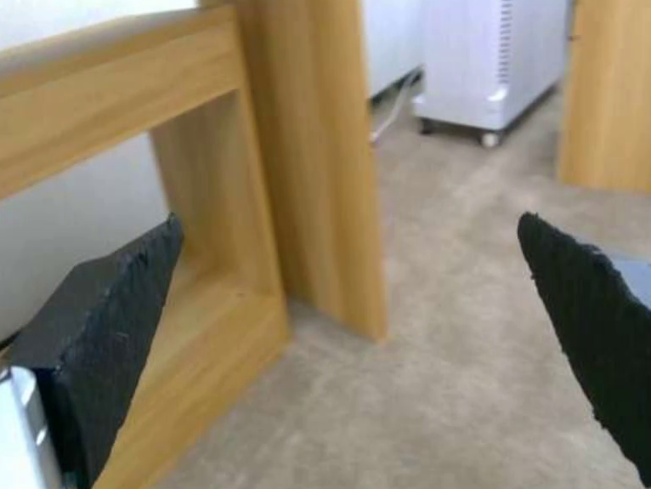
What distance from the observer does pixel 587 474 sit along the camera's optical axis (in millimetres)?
553

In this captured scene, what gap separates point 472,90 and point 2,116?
3.875 ft

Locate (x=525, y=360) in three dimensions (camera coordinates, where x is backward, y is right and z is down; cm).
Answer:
(-69.9, 33.6, 14.5)

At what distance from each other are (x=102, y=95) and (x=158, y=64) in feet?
0.25

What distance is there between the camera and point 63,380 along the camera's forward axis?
0.07 m

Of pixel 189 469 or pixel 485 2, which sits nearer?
pixel 189 469

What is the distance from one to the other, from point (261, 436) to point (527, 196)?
2.650 ft

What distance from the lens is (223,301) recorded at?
773 mm

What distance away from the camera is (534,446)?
590 millimetres

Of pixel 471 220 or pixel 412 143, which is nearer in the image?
pixel 471 220

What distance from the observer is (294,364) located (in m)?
0.77

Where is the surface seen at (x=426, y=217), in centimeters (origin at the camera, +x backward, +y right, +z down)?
(-105.7, 25.6, -5.5)

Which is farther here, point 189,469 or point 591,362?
point 189,469

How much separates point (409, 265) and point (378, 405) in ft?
1.02

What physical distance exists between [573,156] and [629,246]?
233mm

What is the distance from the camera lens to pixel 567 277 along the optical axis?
10.5 centimetres

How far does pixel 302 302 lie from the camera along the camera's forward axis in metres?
0.89

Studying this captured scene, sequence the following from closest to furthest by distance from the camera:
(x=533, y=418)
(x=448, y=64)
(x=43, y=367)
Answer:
(x=43, y=367), (x=533, y=418), (x=448, y=64)

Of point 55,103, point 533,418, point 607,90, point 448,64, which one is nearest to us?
point 55,103

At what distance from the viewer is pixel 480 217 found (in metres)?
1.02

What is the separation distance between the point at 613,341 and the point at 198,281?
31.56 inches

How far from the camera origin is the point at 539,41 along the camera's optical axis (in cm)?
130.2

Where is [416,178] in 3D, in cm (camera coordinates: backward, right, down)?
(-121.5, 26.5, -15.0)
